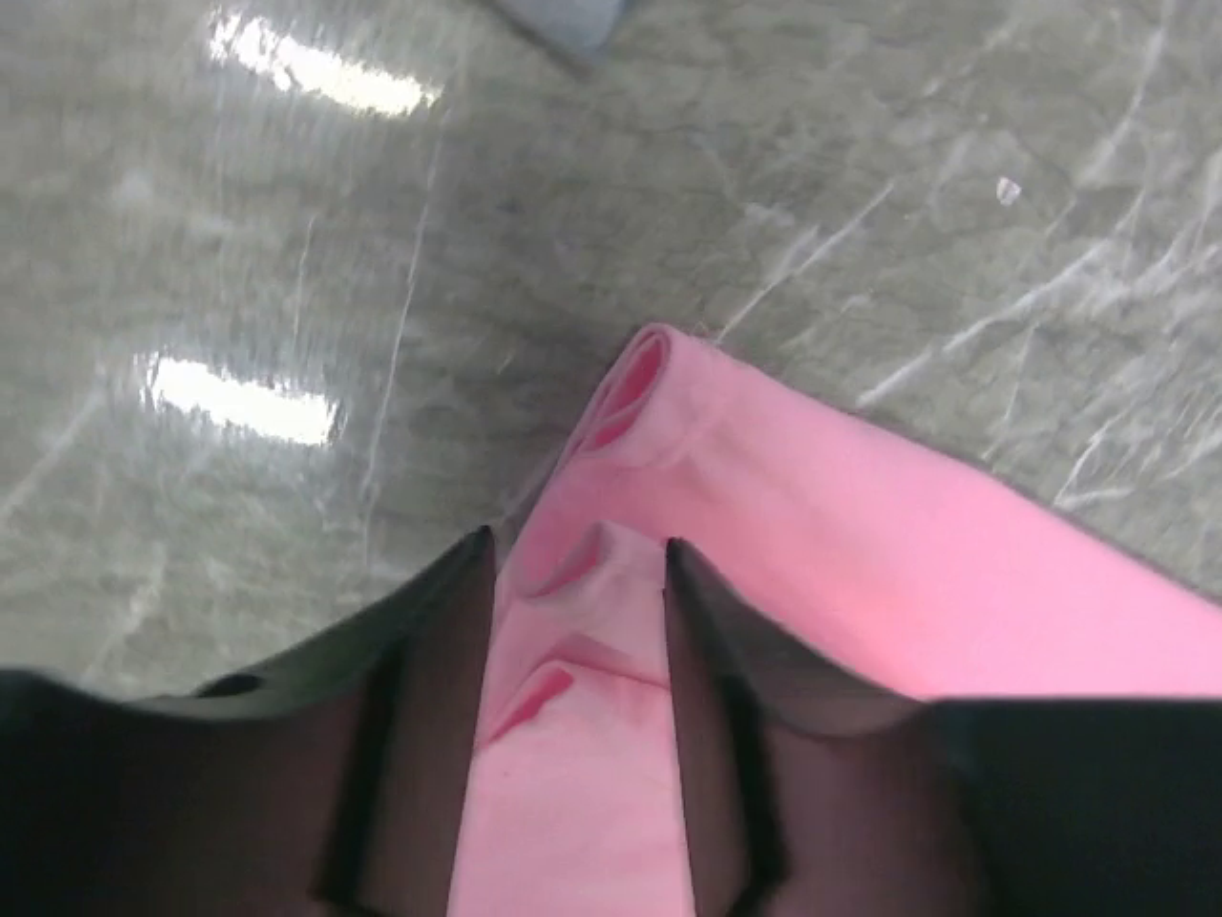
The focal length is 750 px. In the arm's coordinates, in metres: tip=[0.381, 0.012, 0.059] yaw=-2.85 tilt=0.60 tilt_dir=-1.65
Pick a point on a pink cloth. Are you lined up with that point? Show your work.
Pink cloth: pixel (888, 553)
Spot straight below the gripper: (542, 475)
Offset right in the image ≈ 0.102 m
Offset up in the image ≈ -0.030 m
Image right, in the arm's axes = (cos(yaw), sin(yaw)) = (cos(-2.85), sin(-2.85)) = (-0.958, -0.287)
Image up, in the arm's axes = (-sin(yaw), cos(yaw)) = (0.287, -0.958)
Move = offset right × image right + offset up × image up = 0.102 × (-0.958, -0.287) + (-0.030) × (0.287, -0.958) = (-0.106, -0.001) m
New position = tip + move = (0.381, 0.012) + (-0.106, -0.001) = (0.275, 0.011) m
Length of the move = √((-0.106)² + (-0.001)²) = 0.106 m
Lined up (within 0.02 m)? 0.106 ≥ 0.02, so no
